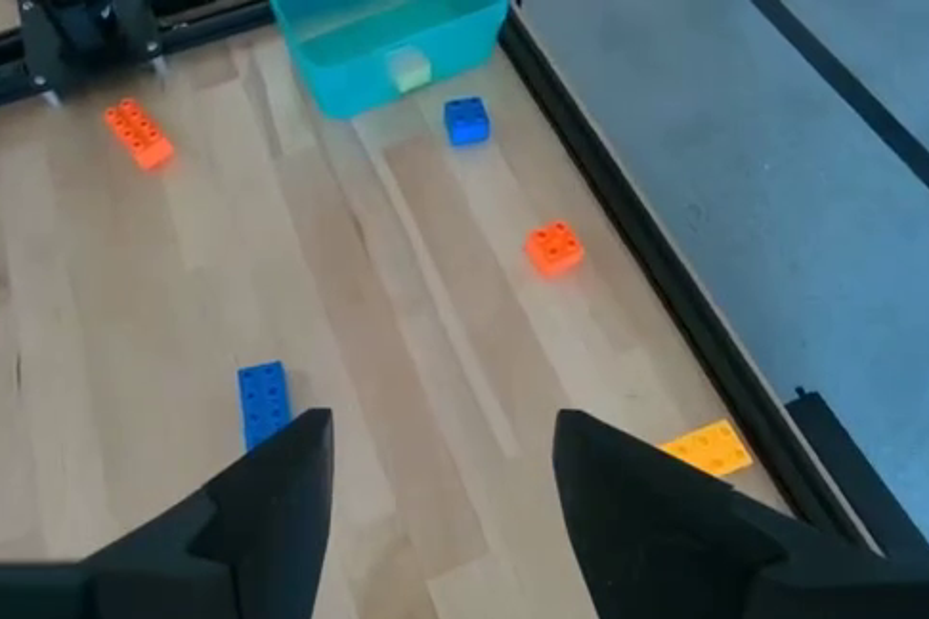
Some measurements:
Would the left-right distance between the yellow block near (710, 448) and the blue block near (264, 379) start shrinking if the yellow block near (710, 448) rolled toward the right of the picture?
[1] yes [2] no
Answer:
[2] no
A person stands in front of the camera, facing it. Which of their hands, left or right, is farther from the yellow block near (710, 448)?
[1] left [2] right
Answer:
[2] right
